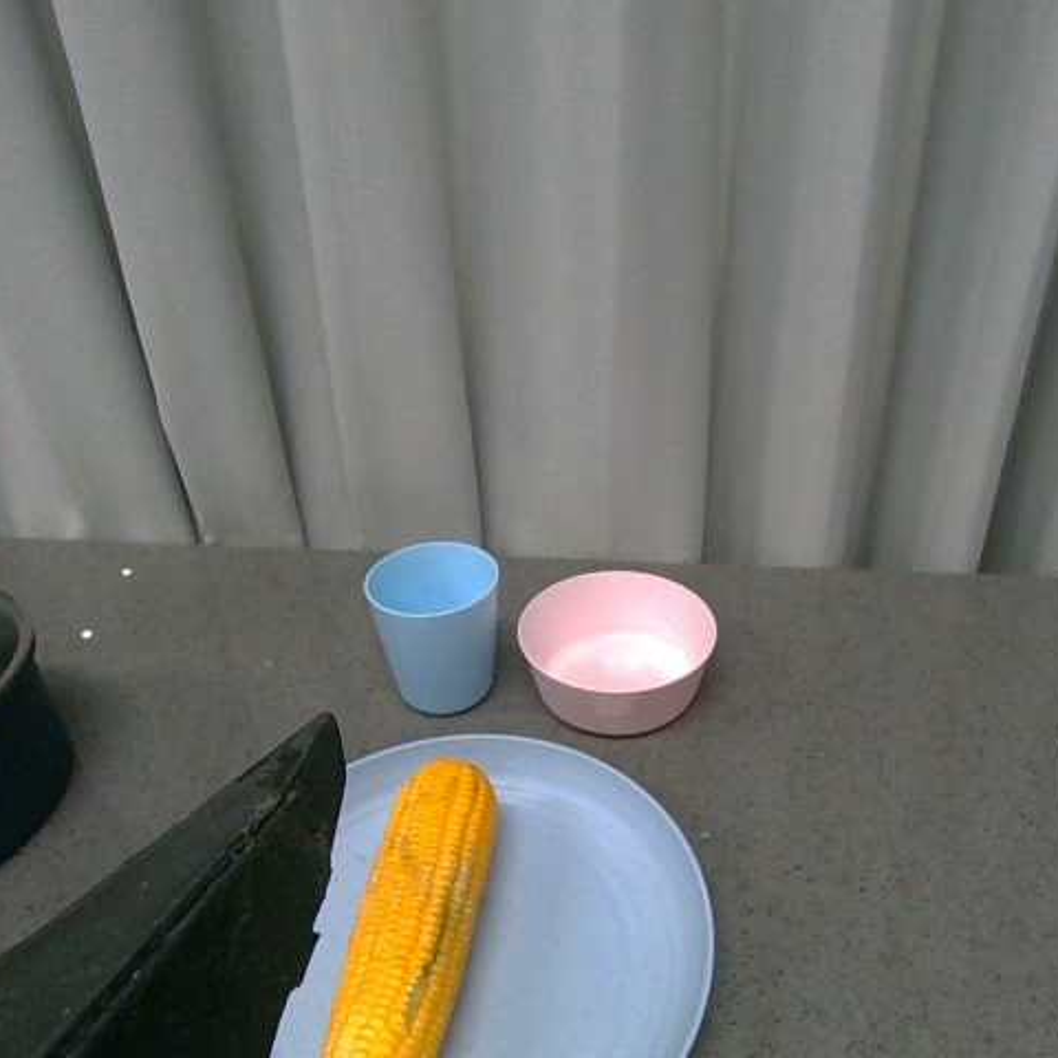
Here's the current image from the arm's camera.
Would a depth camera at this viewpoint give the corn a greater depth reading than the cup? Answer: No.
Suppose you list the objects from nearest to farthest relative to the camera. Is the corn listed later than the cup? Answer: No.
